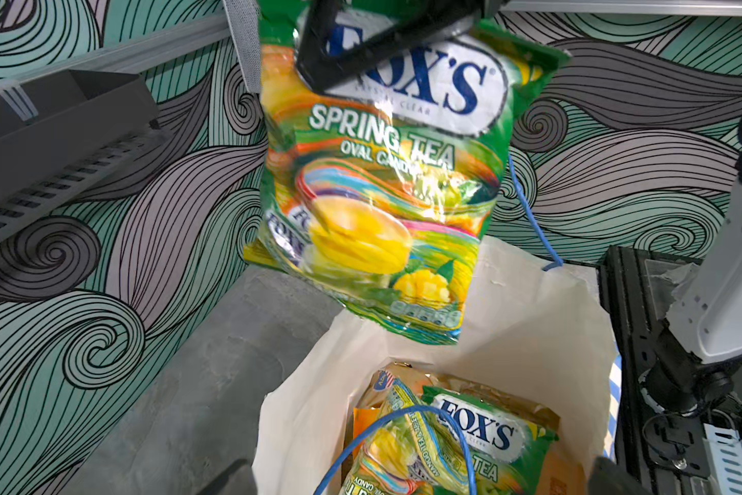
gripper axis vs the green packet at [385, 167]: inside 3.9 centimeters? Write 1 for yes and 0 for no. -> 0
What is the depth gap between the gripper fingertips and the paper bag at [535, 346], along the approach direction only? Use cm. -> The remaining forward travel before the fingers are even with the paper bag at [535, 346] is 24.0 centimeters.
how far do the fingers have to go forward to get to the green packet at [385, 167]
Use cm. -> The approach depth from the fingertips to the green packet at [385, 167] is about 10.3 centimeters.
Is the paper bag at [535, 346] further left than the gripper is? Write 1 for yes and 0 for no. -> 0
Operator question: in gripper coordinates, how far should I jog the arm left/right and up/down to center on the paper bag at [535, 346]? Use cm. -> To center the paper bag at [535, 346] on the tool axis, the gripper moves 12.9 centimeters right and 14.6 centimeters down.
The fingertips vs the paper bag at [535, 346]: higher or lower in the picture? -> The fingertips are lower in the picture.
